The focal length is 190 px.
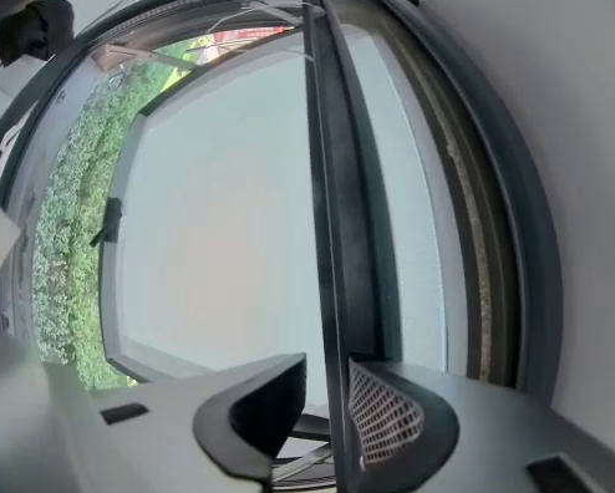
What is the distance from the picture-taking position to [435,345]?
7.68 inches

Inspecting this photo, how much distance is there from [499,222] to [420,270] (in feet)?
0.387

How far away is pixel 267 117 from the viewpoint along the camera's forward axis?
1.090 ft

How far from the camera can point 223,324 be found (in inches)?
11.07

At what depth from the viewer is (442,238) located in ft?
0.667

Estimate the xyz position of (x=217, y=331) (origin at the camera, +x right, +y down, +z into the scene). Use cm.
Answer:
(-15.3, 13.9, 28.2)

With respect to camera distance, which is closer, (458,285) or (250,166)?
(458,285)

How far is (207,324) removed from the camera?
0.951 ft

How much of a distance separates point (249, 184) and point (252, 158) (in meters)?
0.053

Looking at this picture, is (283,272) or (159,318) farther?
(159,318)

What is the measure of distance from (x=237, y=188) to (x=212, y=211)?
0.061m

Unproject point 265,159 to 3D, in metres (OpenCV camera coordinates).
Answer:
(-0.073, -0.149, 0.312)

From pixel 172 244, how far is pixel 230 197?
0.162 metres

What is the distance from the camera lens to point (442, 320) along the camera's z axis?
0.199 meters

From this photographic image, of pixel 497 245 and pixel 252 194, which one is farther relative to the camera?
pixel 252 194

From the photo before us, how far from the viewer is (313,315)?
0.804 feet

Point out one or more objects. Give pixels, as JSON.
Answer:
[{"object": "bar", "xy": [331, 197]}]

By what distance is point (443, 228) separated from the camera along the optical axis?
0.199m
